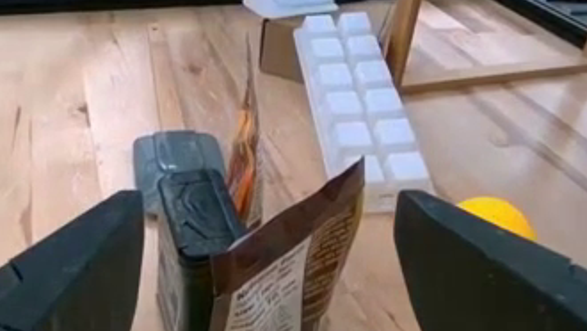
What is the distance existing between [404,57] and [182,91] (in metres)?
0.196

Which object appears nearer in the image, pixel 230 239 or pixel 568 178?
pixel 230 239

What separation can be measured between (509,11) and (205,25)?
0.390 m

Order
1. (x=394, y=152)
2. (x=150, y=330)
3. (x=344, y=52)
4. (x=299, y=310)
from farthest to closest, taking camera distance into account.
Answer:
(x=344, y=52) → (x=394, y=152) → (x=150, y=330) → (x=299, y=310)

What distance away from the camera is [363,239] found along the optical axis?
0.370m

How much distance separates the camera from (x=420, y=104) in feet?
1.708

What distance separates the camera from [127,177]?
0.386m

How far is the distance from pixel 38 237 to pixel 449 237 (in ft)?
0.978

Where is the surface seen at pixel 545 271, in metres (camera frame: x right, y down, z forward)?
(0.031, 0.013, 0.078)

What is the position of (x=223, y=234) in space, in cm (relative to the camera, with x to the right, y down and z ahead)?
(-3.0, 2.8, 23.9)

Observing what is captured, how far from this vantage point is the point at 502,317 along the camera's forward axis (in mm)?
79

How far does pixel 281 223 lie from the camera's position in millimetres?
190

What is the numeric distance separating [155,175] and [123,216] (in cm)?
30.0

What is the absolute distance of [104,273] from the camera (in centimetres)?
7.7

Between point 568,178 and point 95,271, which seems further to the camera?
point 568,178

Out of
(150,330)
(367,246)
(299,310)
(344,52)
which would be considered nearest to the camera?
(299,310)

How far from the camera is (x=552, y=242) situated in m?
0.393

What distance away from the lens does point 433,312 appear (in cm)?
9.7

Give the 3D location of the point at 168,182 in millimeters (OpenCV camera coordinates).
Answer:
(-58, 8, 259)

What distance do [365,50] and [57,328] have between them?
1.366 ft

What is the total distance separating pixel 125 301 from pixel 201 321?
16.5 centimetres

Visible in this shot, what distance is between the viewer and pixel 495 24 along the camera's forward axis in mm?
703

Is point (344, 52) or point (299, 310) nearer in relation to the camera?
point (299, 310)
